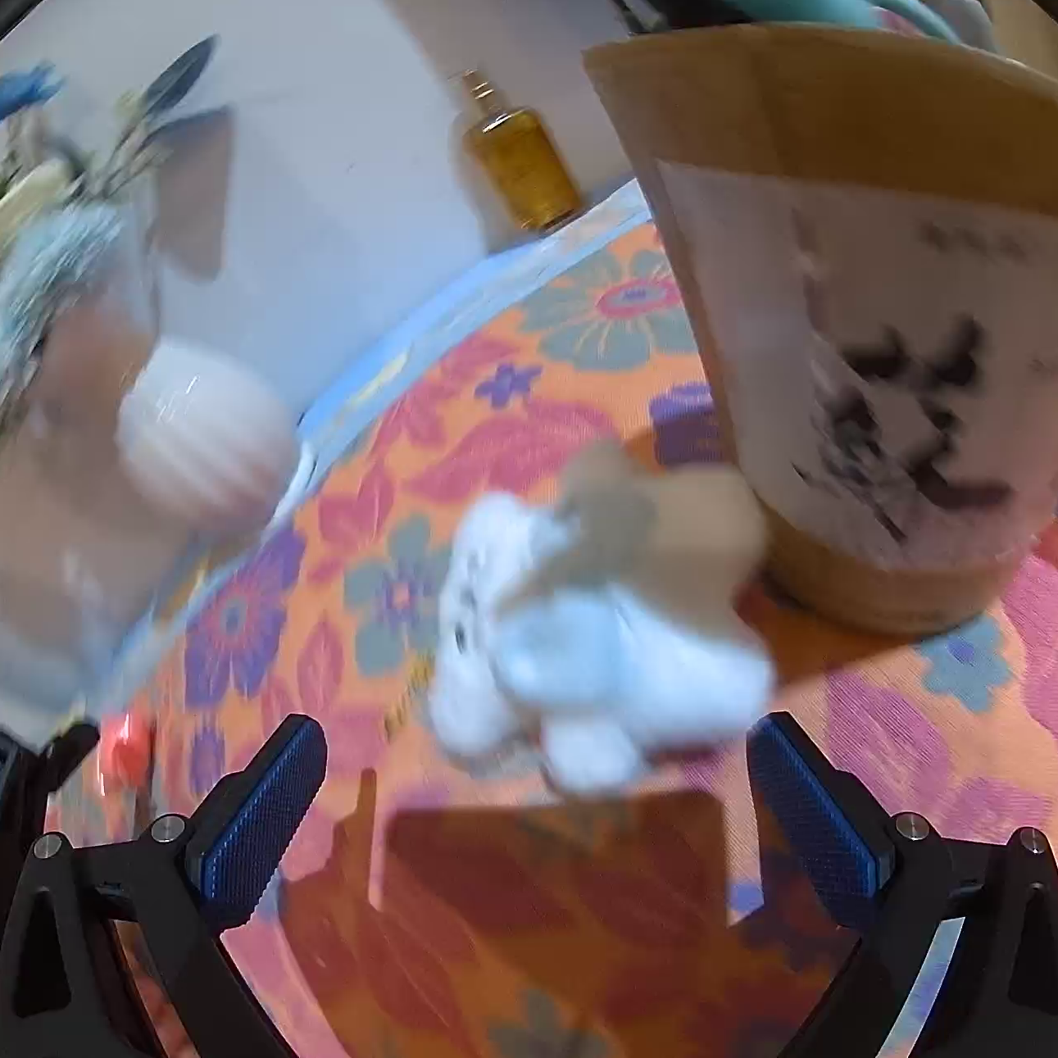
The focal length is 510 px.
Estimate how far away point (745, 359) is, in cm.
6.8
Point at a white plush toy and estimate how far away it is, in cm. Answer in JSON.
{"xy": [578, 649], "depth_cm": 9.8}
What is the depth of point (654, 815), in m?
0.112
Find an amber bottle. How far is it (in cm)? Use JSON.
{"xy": [520, 165], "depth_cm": 26.0}
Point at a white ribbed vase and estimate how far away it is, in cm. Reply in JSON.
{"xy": [201, 436], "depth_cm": 19.9}
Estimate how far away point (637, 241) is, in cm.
22.4
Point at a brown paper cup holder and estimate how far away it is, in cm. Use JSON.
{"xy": [897, 338], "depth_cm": 4.2}
